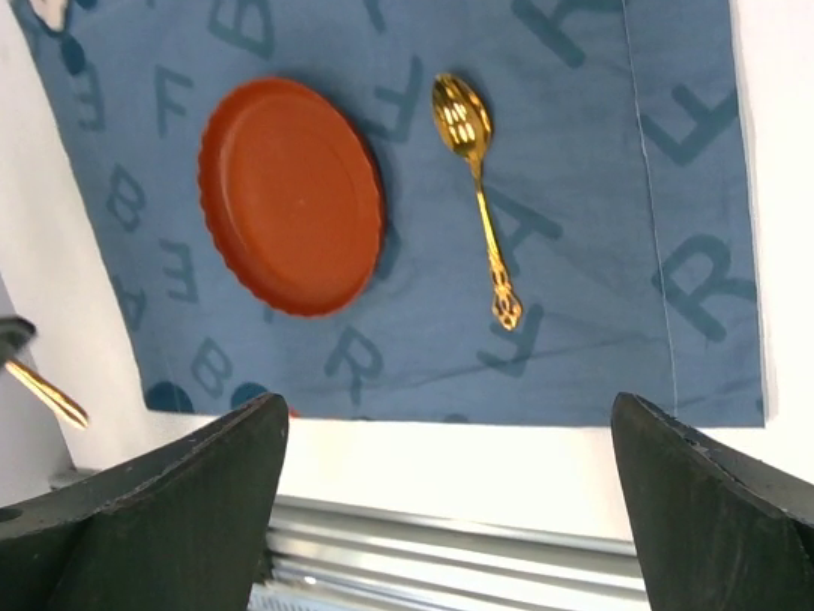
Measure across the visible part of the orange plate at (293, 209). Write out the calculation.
Real size ≈ 17.5 cm
Edges: (252, 81), (330, 313)
Size in the image = sqrt((330 - 252)^2 + (313 - 81)^2) = 245 px
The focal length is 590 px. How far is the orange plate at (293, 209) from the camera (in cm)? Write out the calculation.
Depth = focal length * real size / size in the image = 590 * 17.5 / 245 = 42.1 cm
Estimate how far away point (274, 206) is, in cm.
45.8
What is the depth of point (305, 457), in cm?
53.8
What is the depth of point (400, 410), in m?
0.466
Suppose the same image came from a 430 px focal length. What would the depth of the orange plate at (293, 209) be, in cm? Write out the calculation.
Depth = focal length * real size / size in the image = 430 * 17.5 / 245 = 30.7 cm
